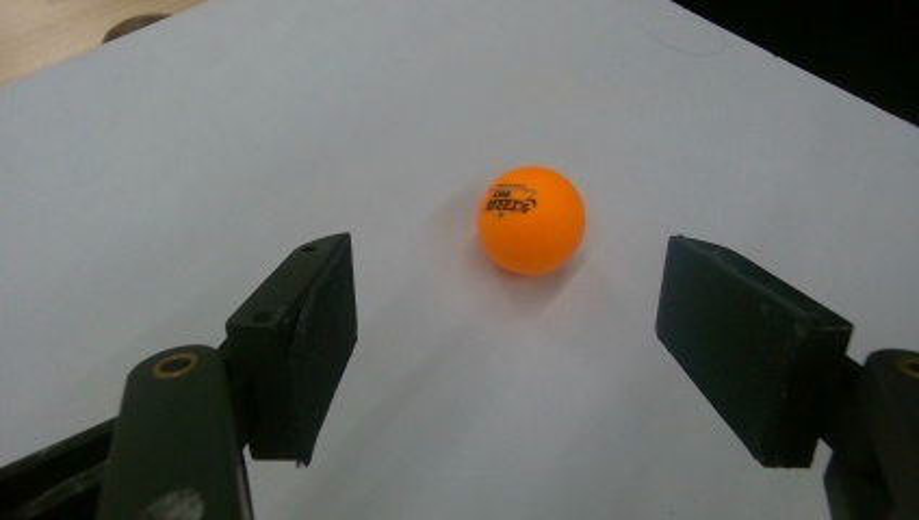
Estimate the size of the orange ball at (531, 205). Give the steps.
Real size ~ 3.8 cm
Edges: (531, 167), (531, 274)
Apparent size = 274 - 167 = 107 px
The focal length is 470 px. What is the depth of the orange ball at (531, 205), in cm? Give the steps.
Distance = focal length * real size / apparent size = 470 * 3.8 / 107 = 16.7 cm
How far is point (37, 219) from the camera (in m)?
0.173
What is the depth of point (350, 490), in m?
0.143
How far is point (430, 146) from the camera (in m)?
0.215
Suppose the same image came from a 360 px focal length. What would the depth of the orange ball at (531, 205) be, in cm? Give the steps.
Distance = focal length * real size / apparent size = 360 * 3.8 / 107 = 12.8 cm
